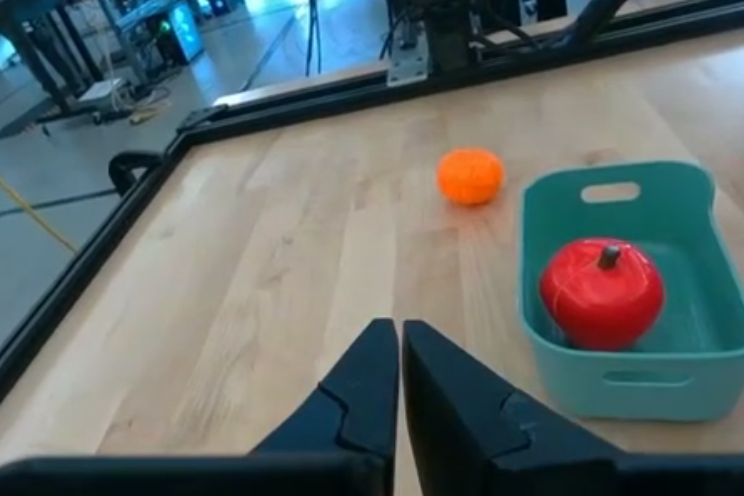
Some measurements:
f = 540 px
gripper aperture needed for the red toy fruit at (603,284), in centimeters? Somewhere near 5.4 cm.
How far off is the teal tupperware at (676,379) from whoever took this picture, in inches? Depth: 8.8 in.
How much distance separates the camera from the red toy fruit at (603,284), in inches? Around 10.2 in.
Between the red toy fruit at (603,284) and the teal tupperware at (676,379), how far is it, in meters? About 0.054 m apart.
